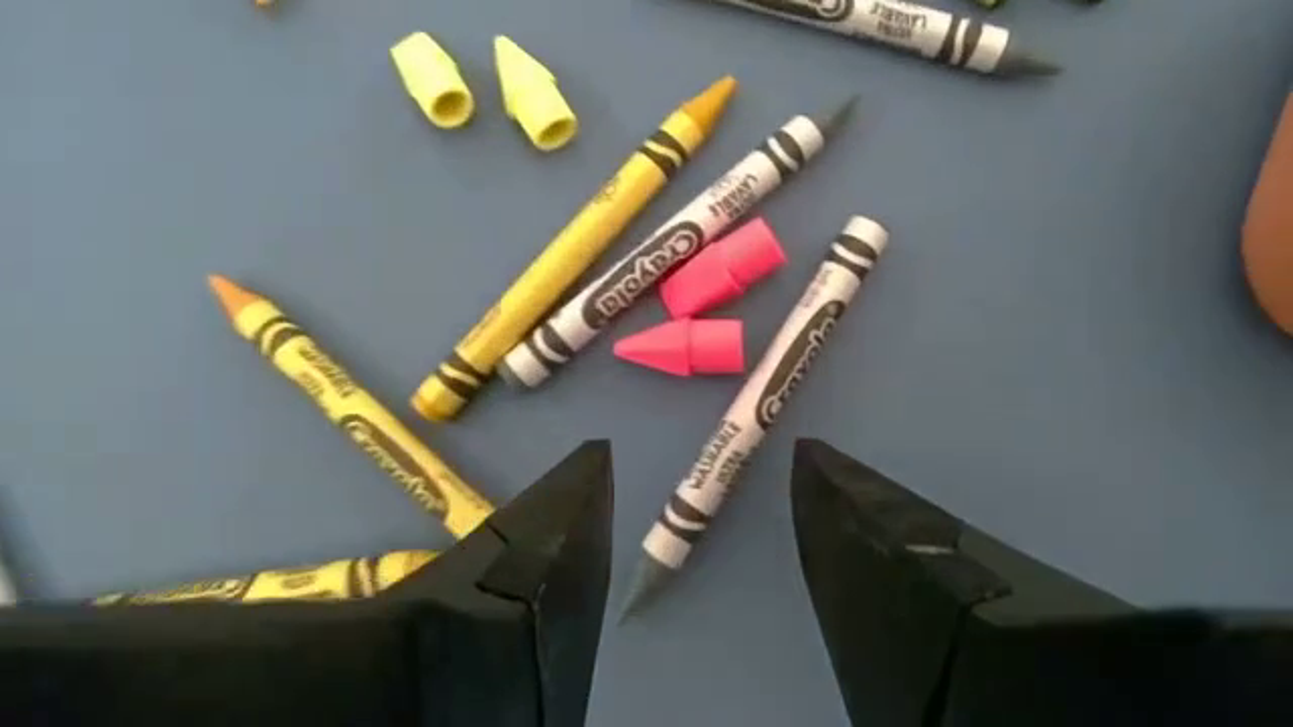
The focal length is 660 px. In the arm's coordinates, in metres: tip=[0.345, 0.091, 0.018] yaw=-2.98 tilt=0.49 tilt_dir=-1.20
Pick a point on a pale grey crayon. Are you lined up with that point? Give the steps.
Pale grey crayon: at (758, 412)
Going straight down, the gripper lands at: (713, 472)
Gap right in the picture ≈ 0.009 m
Gap up in the picture ≈ 0.012 m
Picture right, in the arm's axes = (cos(yaw), sin(yaw)) = (cos(-2.98), sin(-2.98)) = (-0.987, -0.161)
Picture up, in the arm's axes = (-sin(yaw), cos(yaw)) = (0.161, -0.987)
Move = gap right · picture right + gap up · picture up = 0.009 · (-0.987, -0.161) + 0.012 · (0.161, -0.987) = (-0.007, -0.013) m
Goal = tip + move = (0.345, 0.091) + (-0.007, -0.013) = (0.338, 0.078) m
Distance to move = √((-0.007)² + (-0.013)²) = 0.015 m
Lined up (within 0.02 m)? 0.015 < 0.02, so yes
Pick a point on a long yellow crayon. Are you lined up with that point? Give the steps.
Long yellow crayon: at (570, 243)
Going straight down, the gripper lands at: (713, 472)
Gap right in the picture ≈ -0.028 m
Gap up in the picture ≈ 0.045 m
Picture right, in the arm's axes = (cos(yaw), sin(yaw)) = (cos(-2.98), sin(-2.98)) = (-0.987, -0.161)
Picture up, in the arm's axes = (-sin(yaw), cos(yaw)) = (0.161, -0.987)
Move = gap right · picture right + gap up · picture up = -0.028 · (-0.987, -0.161) + 0.045 · (0.161, -0.987) = (0.035, -0.040) m
Goal = tip + move = (0.345, 0.091) + (0.035, -0.040) = (0.380, 0.051) m
Distance to move = √(0.035² + (-0.040)²) = 0.053 m
Lined up (within 0.02 m)? 0.053 ≥ 0.02, so no
